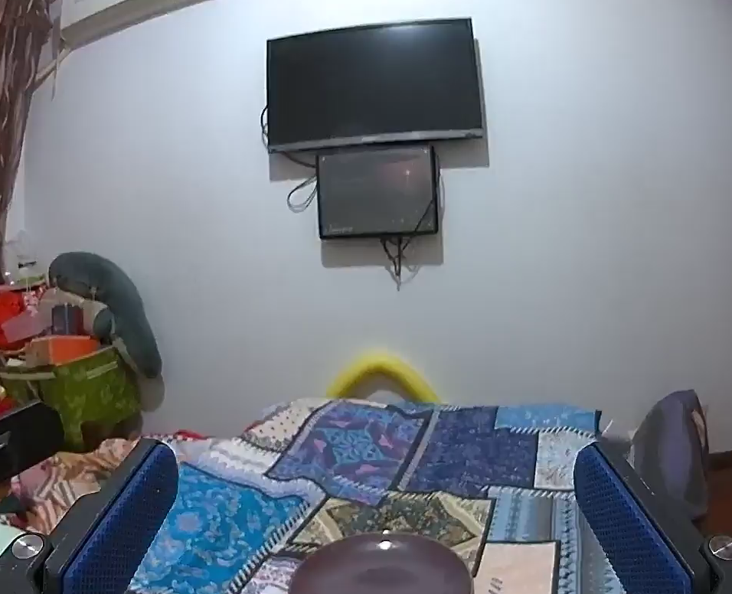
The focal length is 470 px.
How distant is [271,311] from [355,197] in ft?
1.687

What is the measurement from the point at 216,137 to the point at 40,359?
1.038 meters

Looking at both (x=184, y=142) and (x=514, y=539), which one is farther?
(x=184, y=142)

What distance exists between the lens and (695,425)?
1.280m

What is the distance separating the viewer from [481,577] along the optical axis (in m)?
0.457

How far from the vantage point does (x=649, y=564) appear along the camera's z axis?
65 millimetres

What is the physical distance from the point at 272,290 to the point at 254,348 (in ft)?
0.754

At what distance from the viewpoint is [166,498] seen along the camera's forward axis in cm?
9.5

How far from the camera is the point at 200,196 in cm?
169.1

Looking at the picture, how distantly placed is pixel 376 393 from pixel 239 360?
0.530m

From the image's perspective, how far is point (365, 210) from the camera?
152.0 centimetres

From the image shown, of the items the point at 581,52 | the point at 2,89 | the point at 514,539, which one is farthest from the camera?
the point at 2,89

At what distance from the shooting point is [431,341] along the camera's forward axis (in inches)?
63.37

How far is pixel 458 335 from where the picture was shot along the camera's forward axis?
5.227ft

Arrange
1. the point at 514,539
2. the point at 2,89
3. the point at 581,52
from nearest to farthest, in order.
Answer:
the point at 514,539
the point at 581,52
the point at 2,89

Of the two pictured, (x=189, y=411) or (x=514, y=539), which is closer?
(x=514, y=539)

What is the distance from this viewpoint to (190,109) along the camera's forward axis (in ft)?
5.468

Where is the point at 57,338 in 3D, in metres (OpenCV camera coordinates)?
(-1.079, 0.135, 1.398)

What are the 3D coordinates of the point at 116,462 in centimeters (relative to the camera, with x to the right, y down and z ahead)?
(-63.0, 41.1, 102.4)

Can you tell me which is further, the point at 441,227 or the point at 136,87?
the point at 136,87

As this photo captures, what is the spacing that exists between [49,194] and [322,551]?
2085 mm

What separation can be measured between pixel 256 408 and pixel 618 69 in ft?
6.062

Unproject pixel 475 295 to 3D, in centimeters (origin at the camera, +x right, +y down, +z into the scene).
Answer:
(36.6, -0.8, 156.7)
